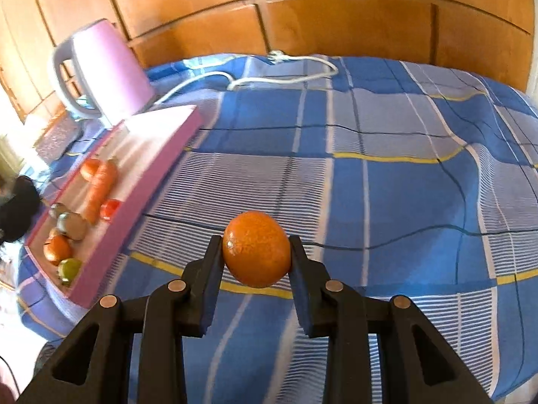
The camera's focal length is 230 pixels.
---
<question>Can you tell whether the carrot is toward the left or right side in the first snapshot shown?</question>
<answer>Left.</answer>
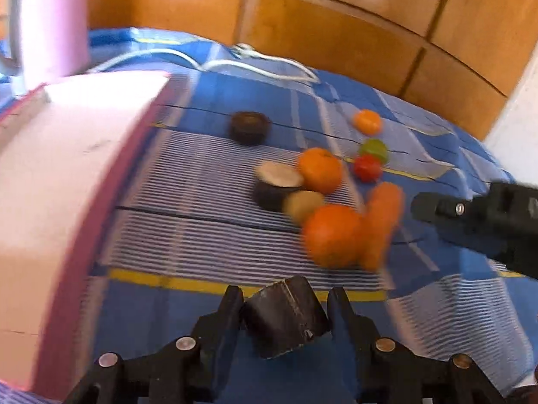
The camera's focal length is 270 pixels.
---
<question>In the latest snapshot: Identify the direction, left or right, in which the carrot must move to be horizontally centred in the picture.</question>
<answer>Left.</answer>
